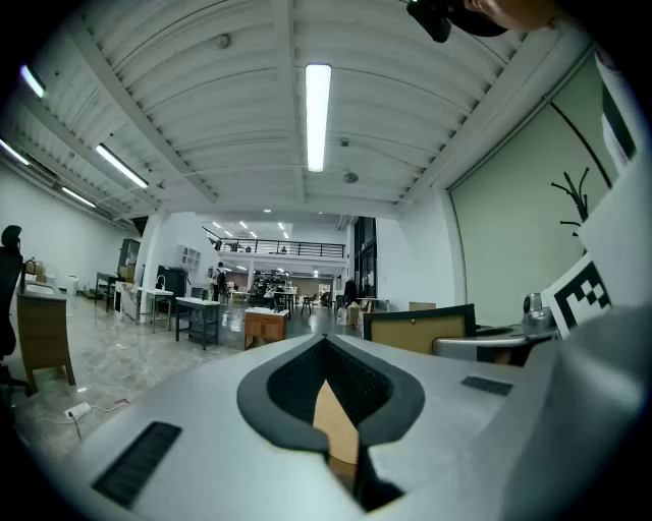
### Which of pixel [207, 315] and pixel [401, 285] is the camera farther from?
Pixel [401, 285] lies farther out.

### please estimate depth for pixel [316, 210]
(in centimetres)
About 291 cm.

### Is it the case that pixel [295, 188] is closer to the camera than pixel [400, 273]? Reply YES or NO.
YES

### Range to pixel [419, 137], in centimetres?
Close to 143 cm.

